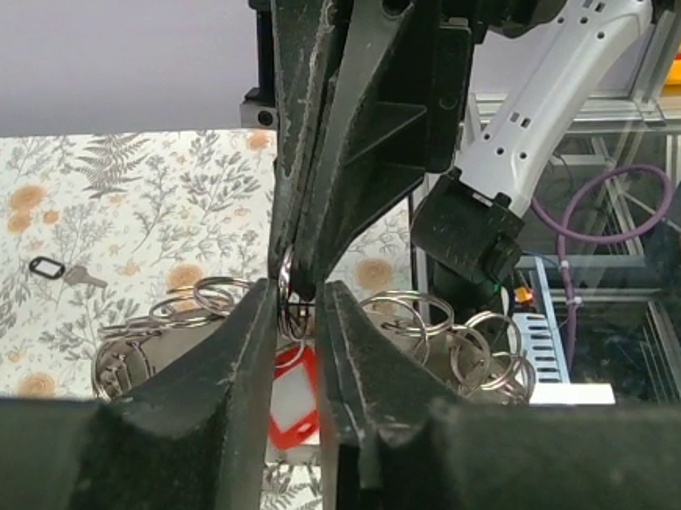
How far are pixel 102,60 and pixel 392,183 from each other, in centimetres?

Pixel 102,60 and pixel 392,183 are 71.4 cm apart.

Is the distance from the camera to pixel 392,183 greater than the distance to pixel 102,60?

no

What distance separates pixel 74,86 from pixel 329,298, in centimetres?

The direct distance between pixel 74,86 and pixel 329,298 works out to 81.5 cm.

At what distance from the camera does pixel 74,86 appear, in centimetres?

Looking through the camera, pixel 74,86 is about 81.4 cm away.

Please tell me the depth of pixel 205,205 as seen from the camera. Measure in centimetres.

Relative to the camera, pixel 205,205 sits at a depth of 71.9 cm.

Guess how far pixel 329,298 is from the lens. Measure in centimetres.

The depth at pixel 329,298 is 12.9 cm.

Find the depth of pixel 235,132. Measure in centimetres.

From the look of it, pixel 235,132 is 79.6 cm from the camera.

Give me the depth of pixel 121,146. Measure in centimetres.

The depth at pixel 121,146 is 79.6 cm.

